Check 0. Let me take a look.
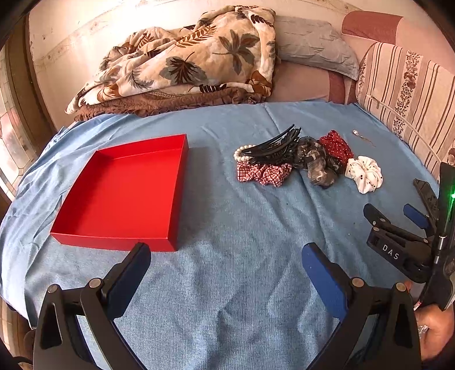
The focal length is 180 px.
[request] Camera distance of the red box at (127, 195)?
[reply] Approx. 0.280 m
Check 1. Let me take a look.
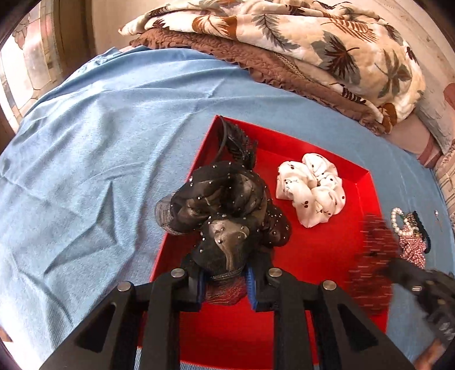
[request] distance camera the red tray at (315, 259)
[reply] Approx. 0.156 m
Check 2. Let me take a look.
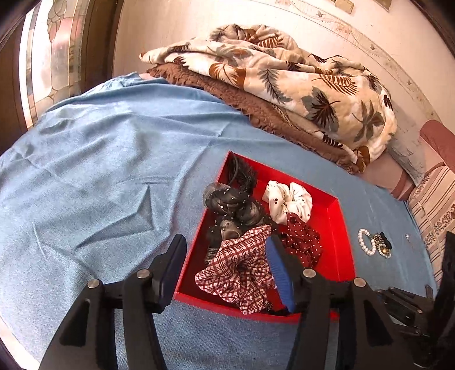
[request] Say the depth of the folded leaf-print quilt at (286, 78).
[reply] Approx. 0.439 m
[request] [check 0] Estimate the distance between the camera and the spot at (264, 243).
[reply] Approx. 0.211 m
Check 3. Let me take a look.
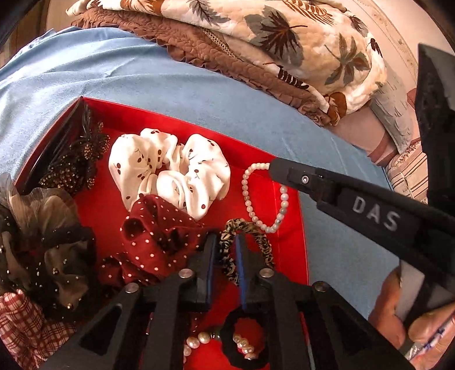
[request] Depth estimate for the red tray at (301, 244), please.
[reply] Approx. 0.138 m
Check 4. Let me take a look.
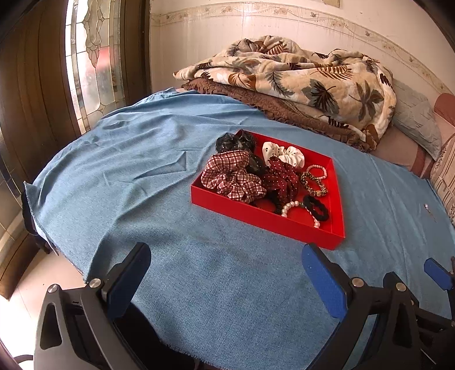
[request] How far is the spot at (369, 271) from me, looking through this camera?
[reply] Approx. 0.188 m
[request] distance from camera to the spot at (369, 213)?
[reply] Approx. 0.292 m
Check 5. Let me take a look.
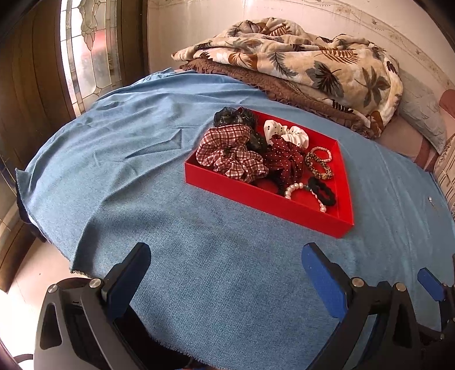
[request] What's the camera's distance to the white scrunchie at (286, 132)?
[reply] Approx. 0.338 m
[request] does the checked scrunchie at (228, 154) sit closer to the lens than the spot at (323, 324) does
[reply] No
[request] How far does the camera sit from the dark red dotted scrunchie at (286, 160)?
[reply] Approx. 0.267 m
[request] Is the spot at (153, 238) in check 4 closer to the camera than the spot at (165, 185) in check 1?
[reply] No
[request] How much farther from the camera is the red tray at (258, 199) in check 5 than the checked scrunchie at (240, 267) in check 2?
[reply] 0.072 m
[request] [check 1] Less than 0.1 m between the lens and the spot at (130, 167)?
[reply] No
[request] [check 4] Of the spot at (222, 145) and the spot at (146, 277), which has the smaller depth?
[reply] The spot at (146, 277)
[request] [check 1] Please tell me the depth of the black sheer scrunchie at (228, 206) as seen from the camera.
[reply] Approx. 0.091 m
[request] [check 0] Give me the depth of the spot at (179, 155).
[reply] Approx. 0.349 m
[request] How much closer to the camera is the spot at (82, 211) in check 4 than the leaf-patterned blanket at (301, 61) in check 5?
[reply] 0.219 m
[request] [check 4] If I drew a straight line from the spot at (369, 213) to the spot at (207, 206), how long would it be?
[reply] Approx. 0.341 m
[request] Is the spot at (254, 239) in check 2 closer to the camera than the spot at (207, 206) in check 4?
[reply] Yes
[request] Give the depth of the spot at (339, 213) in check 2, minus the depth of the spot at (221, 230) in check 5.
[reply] 0.087 m
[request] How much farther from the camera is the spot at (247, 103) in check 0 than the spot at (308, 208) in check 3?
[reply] 0.336 m
